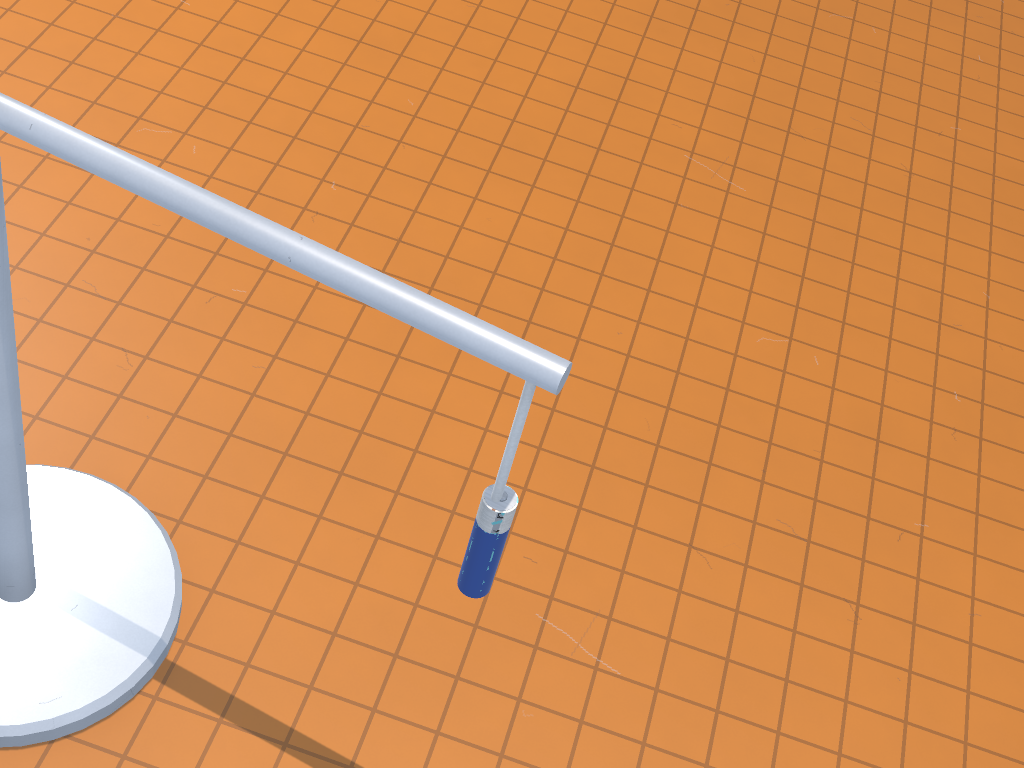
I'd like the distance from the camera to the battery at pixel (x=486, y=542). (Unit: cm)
41.1 cm
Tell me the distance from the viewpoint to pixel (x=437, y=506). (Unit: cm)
65.5 cm
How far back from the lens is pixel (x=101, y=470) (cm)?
63.2 cm
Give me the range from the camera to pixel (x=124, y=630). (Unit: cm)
56.5 cm
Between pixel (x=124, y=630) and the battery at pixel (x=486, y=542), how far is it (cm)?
21.9 cm
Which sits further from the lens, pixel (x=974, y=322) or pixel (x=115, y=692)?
Pixel (x=974, y=322)
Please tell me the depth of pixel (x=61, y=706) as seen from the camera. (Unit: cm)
53.8 cm
